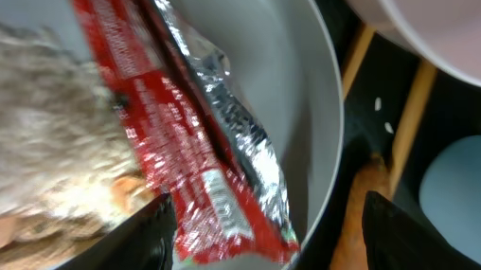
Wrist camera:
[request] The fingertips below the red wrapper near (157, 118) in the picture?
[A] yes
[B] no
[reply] A
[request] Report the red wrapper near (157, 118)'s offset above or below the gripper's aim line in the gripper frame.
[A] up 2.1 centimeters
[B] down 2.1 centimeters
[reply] A
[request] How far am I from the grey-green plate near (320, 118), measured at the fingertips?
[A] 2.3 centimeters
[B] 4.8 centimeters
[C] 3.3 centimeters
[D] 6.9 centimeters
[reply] B
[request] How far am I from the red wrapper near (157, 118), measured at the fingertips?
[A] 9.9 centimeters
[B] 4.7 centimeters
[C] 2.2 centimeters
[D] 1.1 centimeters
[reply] B
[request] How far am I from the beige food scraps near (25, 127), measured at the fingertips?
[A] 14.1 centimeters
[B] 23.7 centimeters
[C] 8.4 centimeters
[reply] C
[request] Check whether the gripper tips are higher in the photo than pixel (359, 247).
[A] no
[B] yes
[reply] B
